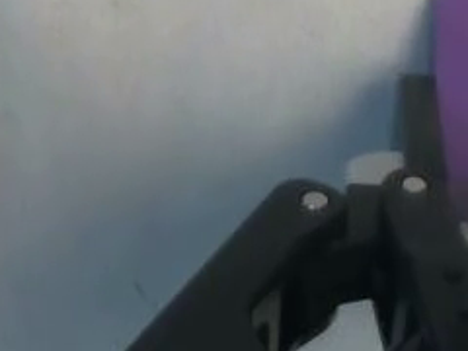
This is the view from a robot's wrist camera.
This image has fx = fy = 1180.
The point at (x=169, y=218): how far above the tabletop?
0mm.

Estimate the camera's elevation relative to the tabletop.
238mm.

